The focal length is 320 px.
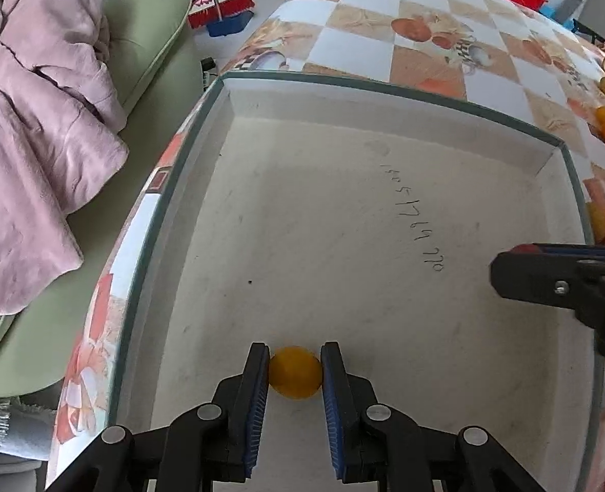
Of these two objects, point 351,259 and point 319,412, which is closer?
point 319,412

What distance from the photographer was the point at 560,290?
79 millimetres

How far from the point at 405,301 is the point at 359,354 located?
0.104ft

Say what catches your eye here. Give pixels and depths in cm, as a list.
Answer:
- small yellow fruit (296, 372): 10.9 cm
- green sofa cushion (139, 38): 46.5 cm
- pale empty tray (385, 90): 15.2 cm
- checked tablecloth (421, 54): 22.7 cm

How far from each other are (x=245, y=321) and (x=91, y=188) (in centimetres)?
37.8

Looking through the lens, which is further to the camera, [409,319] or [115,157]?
[115,157]

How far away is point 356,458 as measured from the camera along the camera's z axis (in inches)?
2.51

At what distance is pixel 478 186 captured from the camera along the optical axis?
0.161 metres

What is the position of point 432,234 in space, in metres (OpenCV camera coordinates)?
(0.065, -0.006, 0.149)

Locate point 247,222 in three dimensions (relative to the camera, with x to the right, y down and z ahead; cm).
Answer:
(-2.7, -1.1, 15.3)

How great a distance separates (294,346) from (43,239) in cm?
39.6

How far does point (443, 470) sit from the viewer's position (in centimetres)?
6.0

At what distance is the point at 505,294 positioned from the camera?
10.9 centimetres

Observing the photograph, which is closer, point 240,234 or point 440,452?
point 440,452

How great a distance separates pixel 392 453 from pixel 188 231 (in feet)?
0.440

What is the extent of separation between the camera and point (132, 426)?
110 millimetres

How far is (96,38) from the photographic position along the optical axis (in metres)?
0.340

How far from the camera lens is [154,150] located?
625mm
